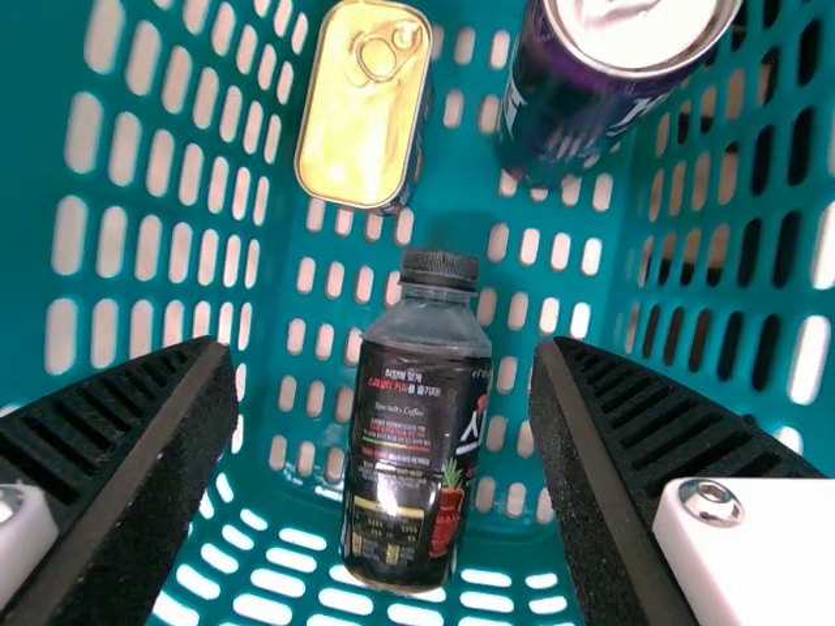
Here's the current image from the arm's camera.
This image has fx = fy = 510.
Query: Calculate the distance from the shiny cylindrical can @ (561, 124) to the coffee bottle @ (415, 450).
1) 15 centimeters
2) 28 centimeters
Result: 1
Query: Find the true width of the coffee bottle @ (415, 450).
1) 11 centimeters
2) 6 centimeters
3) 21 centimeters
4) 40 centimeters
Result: 2
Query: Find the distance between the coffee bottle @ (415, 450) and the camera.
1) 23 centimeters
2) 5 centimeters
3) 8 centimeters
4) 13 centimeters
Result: 1
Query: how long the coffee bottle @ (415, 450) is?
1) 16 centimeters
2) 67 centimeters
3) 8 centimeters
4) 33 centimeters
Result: 1
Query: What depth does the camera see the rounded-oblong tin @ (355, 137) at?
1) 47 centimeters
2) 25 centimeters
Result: 2
